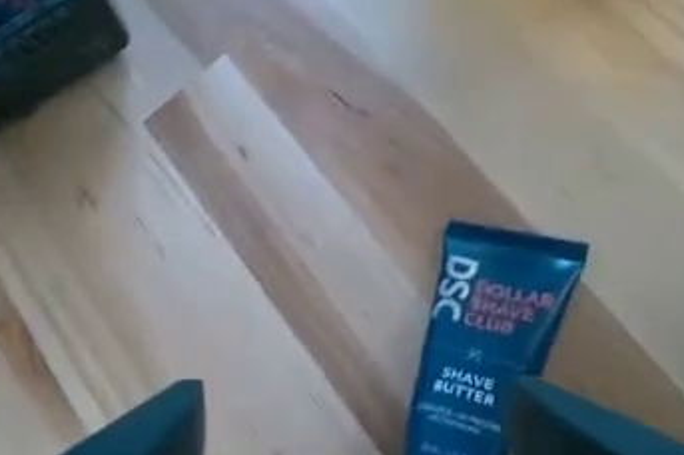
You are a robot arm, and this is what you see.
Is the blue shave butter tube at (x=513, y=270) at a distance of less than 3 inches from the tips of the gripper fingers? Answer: no
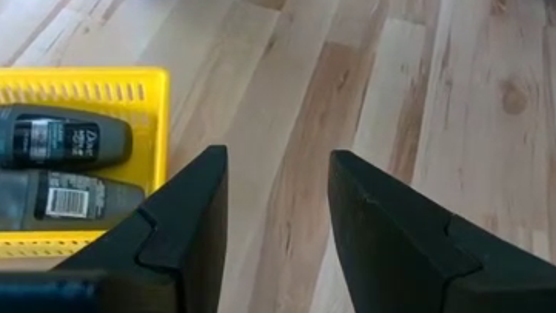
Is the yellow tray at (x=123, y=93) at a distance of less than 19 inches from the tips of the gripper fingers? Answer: yes
